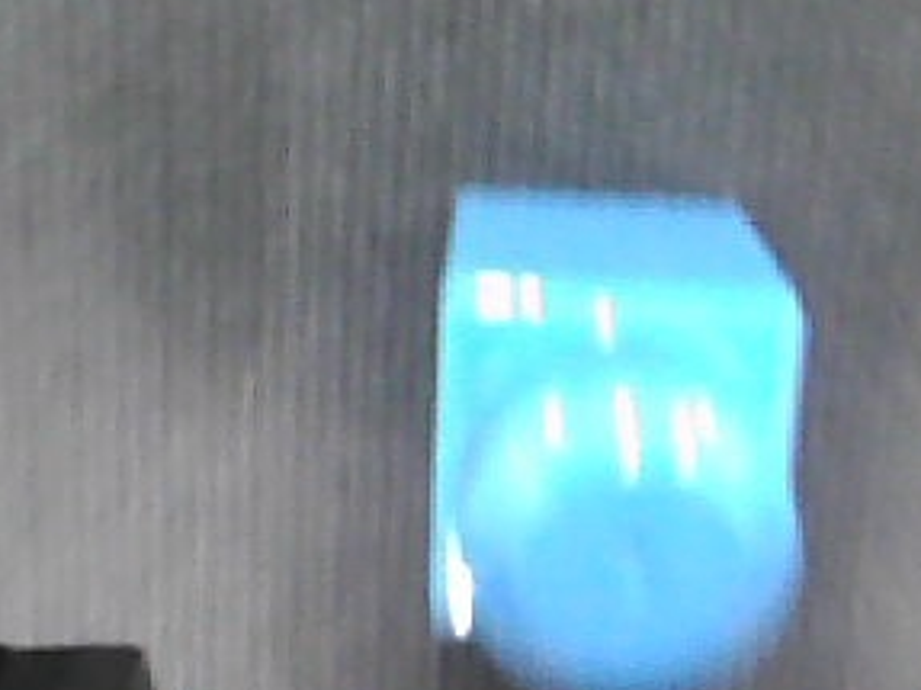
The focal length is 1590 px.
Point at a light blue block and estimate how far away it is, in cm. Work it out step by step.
Pixel: (620, 332)
Edges: (434, 443), (794, 457)
Span in the image = √((794 − 434)² + (457 − 443)²) = 360 px
Actual span ≈ 3.0 cm
Distance from the camera = focal length × actual span / span in the image = 1590 × 3.0 / 360 = 13.2 cm
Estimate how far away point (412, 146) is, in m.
0.16
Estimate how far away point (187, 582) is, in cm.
17.8
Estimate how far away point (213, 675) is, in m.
0.18
